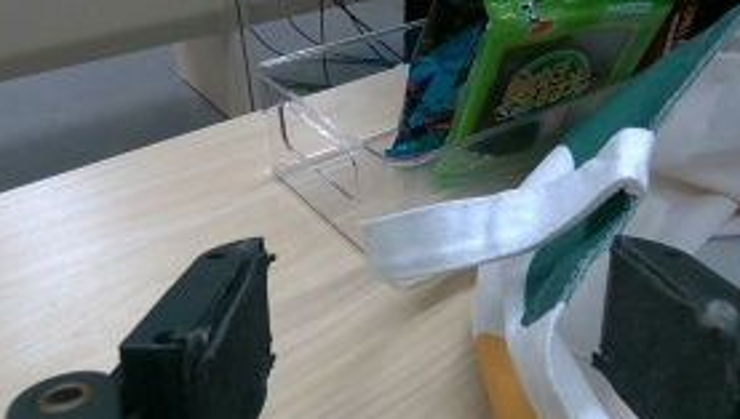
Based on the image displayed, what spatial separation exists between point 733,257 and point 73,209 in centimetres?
40.3

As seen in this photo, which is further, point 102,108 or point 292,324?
point 102,108

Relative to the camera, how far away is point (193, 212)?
0.38 metres

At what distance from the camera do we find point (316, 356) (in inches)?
10.97

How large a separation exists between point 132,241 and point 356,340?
158 mm

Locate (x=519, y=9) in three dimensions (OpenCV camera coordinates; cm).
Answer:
(7.5, -10.0, 29.0)

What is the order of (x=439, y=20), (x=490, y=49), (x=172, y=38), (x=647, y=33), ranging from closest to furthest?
(x=490, y=49) < (x=647, y=33) < (x=439, y=20) < (x=172, y=38)

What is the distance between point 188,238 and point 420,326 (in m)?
0.15

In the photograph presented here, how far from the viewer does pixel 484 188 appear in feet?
1.07

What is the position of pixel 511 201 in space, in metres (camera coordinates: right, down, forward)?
(0.046, -0.003, 0.187)

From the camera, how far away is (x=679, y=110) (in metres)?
0.28

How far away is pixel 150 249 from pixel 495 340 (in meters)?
0.22

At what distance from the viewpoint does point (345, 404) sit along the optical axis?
0.839 ft

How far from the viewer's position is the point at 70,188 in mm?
402

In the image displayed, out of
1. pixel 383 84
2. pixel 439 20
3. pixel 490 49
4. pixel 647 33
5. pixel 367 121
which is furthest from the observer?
pixel 383 84

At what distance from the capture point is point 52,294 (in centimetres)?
31.7

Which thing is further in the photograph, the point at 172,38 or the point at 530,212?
the point at 172,38

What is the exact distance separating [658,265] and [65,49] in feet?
5.13

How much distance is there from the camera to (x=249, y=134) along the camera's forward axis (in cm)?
45.9

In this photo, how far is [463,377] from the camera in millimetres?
267

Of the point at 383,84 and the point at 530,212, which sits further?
the point at 383,84

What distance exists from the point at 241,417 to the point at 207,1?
5.364ft

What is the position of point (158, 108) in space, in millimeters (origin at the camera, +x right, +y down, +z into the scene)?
(-706, -339, 1987)
